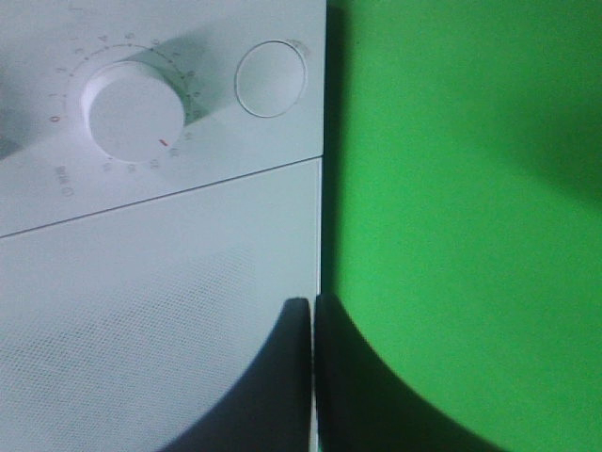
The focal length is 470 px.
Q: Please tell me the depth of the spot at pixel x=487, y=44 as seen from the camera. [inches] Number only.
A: 5.8
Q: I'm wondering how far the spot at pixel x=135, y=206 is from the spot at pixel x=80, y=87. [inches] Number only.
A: 2.3
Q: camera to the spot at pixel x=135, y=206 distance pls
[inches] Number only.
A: 8.5
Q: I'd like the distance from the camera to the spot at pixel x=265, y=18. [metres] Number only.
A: 0.200
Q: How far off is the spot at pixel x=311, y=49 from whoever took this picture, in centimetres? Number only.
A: 21.5
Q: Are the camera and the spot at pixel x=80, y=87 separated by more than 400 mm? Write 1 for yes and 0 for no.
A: 0
